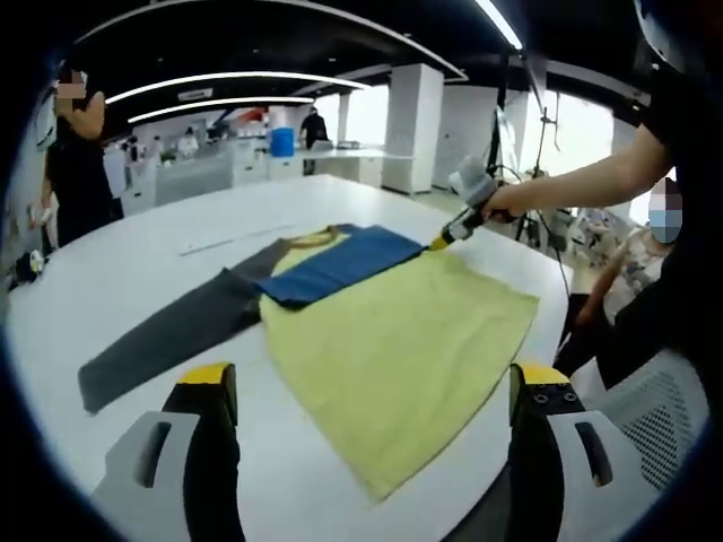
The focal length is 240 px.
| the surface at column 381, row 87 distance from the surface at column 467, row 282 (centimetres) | 599.3 |
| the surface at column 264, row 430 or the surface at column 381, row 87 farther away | surface at column 381, row 87 |
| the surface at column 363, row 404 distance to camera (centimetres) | 18.9 |
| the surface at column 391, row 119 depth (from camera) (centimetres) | 406.2 |
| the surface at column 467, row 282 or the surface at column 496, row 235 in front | surface at column 467, row 282 |
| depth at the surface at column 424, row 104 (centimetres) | 362.1 |
